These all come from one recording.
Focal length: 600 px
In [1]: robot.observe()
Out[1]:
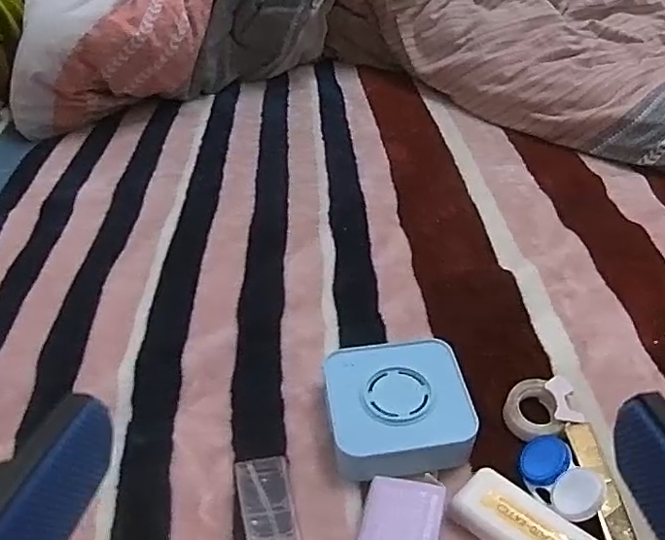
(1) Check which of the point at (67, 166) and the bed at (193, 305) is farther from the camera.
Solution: The point at (67, 166) is the farther one.
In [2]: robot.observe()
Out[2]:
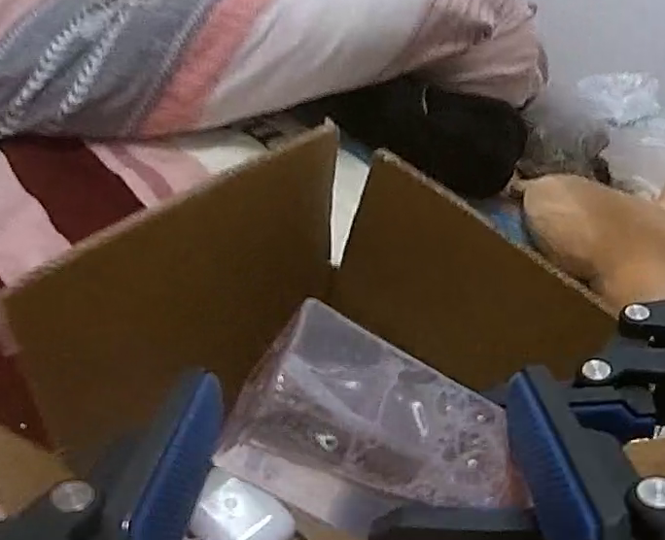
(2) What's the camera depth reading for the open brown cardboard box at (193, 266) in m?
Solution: About 0.201 m from the camera.
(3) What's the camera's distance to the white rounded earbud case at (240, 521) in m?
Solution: Its depth is about 0.261 m.
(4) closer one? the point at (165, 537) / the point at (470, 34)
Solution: It's the point at (165, 537).
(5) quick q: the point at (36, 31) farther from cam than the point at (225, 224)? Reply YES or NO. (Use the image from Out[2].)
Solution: YES
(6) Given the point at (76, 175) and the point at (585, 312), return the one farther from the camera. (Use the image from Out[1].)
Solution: The point at (76, 175) is farther.
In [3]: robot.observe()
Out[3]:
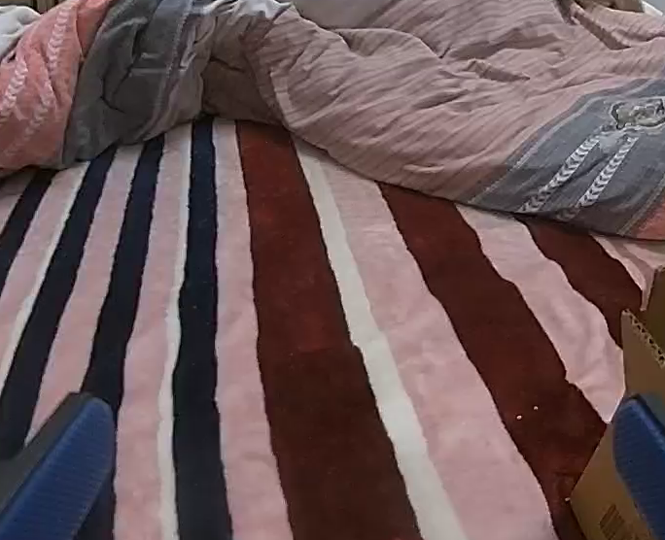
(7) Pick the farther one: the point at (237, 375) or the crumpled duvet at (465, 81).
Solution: The crumpled duvet at (465, 81) is the farther one.
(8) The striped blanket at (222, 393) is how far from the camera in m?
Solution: Its depth is about 0.410 m.
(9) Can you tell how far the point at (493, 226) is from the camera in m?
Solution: 0.614 m, roughly.
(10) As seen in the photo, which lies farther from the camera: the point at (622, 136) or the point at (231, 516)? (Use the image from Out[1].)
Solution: It would be the point at (622, 136).
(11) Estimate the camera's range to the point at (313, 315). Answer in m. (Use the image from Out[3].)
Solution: 0.488 m, roughly.
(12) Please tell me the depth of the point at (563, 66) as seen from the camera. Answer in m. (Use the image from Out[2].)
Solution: Estimated at 1.821 m.
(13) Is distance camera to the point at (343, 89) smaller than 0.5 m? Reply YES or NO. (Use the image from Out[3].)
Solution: NO
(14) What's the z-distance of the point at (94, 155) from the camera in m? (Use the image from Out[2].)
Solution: Maybe 0.472 m.
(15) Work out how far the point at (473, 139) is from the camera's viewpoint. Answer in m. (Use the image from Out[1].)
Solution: Roughly 0.667 m.
